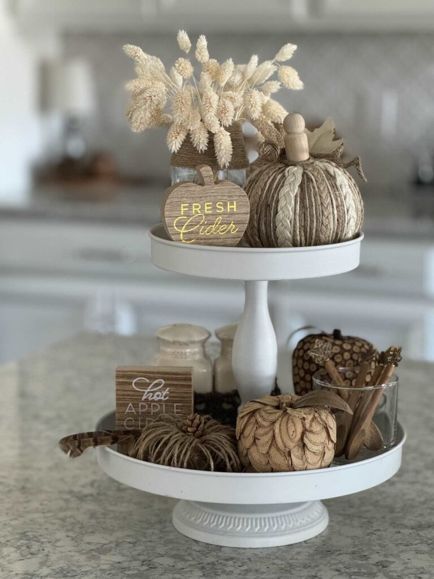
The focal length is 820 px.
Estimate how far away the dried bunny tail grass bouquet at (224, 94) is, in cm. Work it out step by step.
Endpoints: (125, 87), (303, 87)
Actual span ≈ 19.7 cm
Apparent span = 303 - 125 = 178 px
Distance = focal length × actual span / apparent span = 820 × 19.7 / 178 = 90.8 cm
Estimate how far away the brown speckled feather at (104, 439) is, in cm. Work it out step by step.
Endpoints: (59, 448), (140, 434)
Actual span ≈ 9.0 cm
Apparent span = √((140 - 59)² + (448 - 434)²) = 82 px
Distance = focal length × actual span / apparent span = 820 × 9.0 / 82 = 90.0 cm
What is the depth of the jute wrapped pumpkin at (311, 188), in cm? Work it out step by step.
Endpoints: (297, 113), (297, 247)
Actual span ≈ 14.4 cm
Apparent span = 247 - 113 = 134 px
Distance = focal length × actual span / apparent span = 820 × 14.4 / 134 = 88.1 cm
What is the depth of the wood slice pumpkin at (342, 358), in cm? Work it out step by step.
Endpoints: (293, 386), (373, 345)
Actual span ≈ 11.2 cm
Apparent span = √((373 - 293)² + (386 - 345)²) = 90 px
Distance = focal length × actual span / apparent span = 820 × 11.2 / 90 = 102.0 cm
